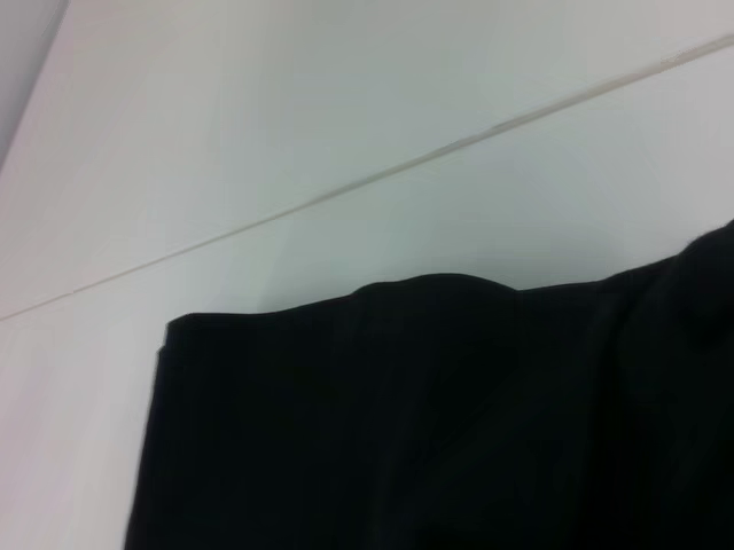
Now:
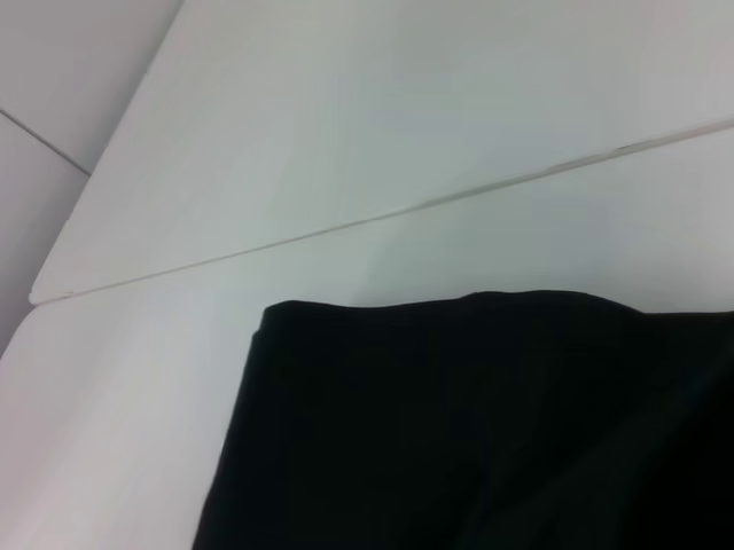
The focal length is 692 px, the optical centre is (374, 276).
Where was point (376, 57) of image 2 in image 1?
[262, 51]
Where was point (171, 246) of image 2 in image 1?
[78, 265]
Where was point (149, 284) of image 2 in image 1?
[60, 307]
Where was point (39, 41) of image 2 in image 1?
out of view
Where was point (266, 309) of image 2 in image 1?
[168, 325]
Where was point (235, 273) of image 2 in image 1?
[144, 286]
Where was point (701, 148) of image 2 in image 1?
[565, 120]
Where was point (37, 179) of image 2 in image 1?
out of view
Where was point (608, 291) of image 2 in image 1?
[493, 268]
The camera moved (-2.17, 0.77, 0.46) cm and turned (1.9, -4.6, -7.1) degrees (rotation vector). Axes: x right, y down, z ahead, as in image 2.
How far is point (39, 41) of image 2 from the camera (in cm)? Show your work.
Match in image 1: out of view, so can't triangulate
Estimated depth ~ 79.7 cm
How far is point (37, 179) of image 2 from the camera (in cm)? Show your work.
Match in image 1: out of view, so can't triangulate
Estimated depth ~ 78.6 cm
